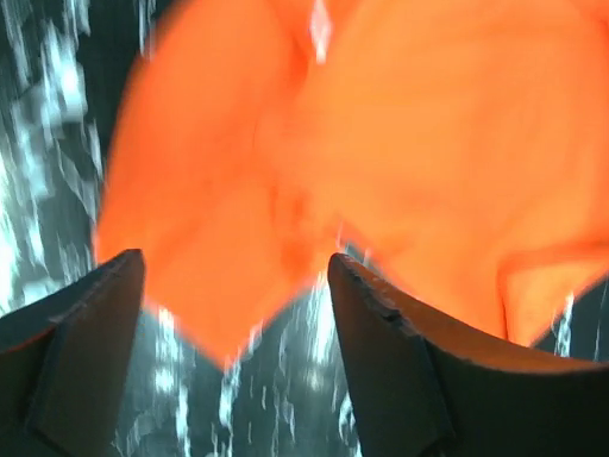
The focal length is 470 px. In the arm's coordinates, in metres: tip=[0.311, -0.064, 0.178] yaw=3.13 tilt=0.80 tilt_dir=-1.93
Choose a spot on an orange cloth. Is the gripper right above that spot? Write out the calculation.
Orange cloth: pixel (450, 143)
Where the gripper would land: (156, 202)
Error right in the picture ≈ 0.237 m
Error up in the picture ≈ 0.041 m
Picture right, in the arm's axes = (cos(yaw), sin(yaw)) = (cos(3.13), sin(3.13)) = (-1.000, 0.012)
Picture up, in the arm's axes = (-sin(yaw), cos(yaw)) = (-0.012, -1.000)
Move = error right × picture right + error up × picture up = 0.237 × (-1.000, 0.012) + 0.041 × (-0.012, -1.000) = (-0.237, -0.038) m
Goal = tip + move = (0.311, -0.064) + (-0.237, -0.038) = (0.074, -0.102) m
Distance to move = √((-0.237)² + (-0.038)²) = 0.240 m
Lined up (within 0.02 m)? 0.240 ≥ 0.02, so no
